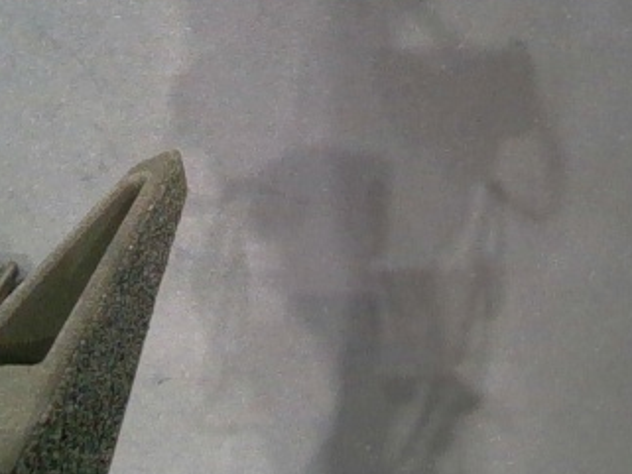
The surface at <508, 421> and the surface at <323, 36> sit about 216mm from each other.
The surface at <544, 256> is at a depth of 272mm.
The surface at <158, 471> has a depth from the camera of 327mm.
The surface at <573, 91> and the surface at <459, 349> differ in depth, and the closer of them is the surface at <573, 91>.
For the surface at <508, 421> versus the surface at <323, 36>, the deeper object is the surface at <508, 421>.
